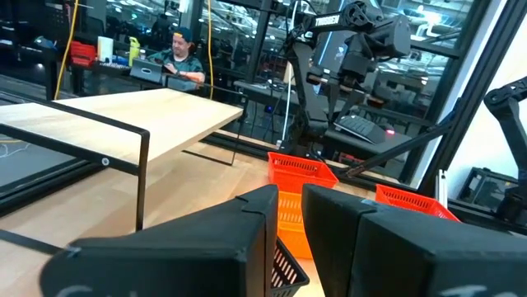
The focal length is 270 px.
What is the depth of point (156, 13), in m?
2.35
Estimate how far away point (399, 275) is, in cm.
4.3
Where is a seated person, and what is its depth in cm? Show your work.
Location: (183, 66)
Edge pixels: (171, 47), (203, 80)
Apparent size = √((203 − 171)² + (80 − 47)²) = 46 px
Real size ≈ 37.1 cm
Depth = focal length × real size / apparent size = 270 × 37.1 / 46 = 217.8 cm
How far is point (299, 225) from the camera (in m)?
0.42
